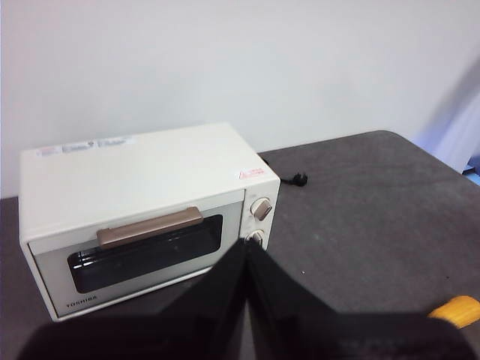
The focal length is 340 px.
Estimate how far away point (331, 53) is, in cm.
89.8
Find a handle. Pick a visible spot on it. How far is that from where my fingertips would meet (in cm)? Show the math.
Where the fingertips would meet: pixel (248, 262), depth ≈ 12.3 cm
Handle: pixel (110, 238), depth ≈ 42.5 cm
Ahead = object depth − fingertip depth = 42.5 − 12.3 = 30.2 cm
Right of the fingertips ≈ -16.9 cm
Down from the fingertips ≈ 4.2 cm
Straight-line distance = √(ahead² + right² + down²) = √(30.2² + (-16.9)² + 4.2²) = 34.9 cm
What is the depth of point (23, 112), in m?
0.658
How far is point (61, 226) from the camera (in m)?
0.414
